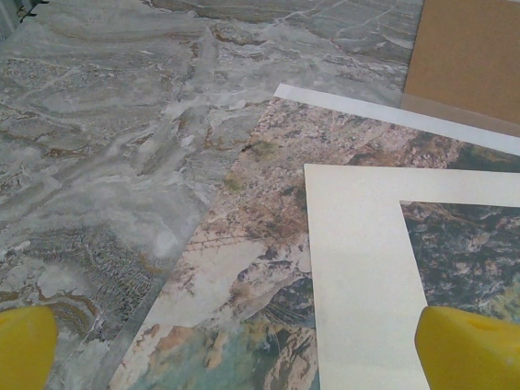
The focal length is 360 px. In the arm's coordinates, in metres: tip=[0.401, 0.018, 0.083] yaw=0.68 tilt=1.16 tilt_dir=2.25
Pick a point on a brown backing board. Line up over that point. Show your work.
Brown backing board: at (466, 58)
Where the gripper would land: (234, 387)
Error right in the image ≈ 0.185 m
Error up in the image ≈ 0.235 m
Image right, in the arm's axes = (cos(yaw), sin(yaw)) = (cos(0.68), sin(0.68)) = (0.778, 0.629)
Image up, in the arm's axes = (-sin(yaw), cos(yaw)) = (-0.629, 0.778)
Move = error right * image right + error up * image up = 0.185 * (0.778, 0.629) + 0.235 * (-0.629, 0.778) = (-0.004, 0.299) m
Target = tip + move = (0.401, 0.018) + (-0.004, 0.299) = (0.397, 0.317) m
Length of the move = sqrt((-0.004)^2 + 0.299^2) = 0.299 m
Lined up to begin with (within 0.02 m)? 0.299 >= 0.02, so no
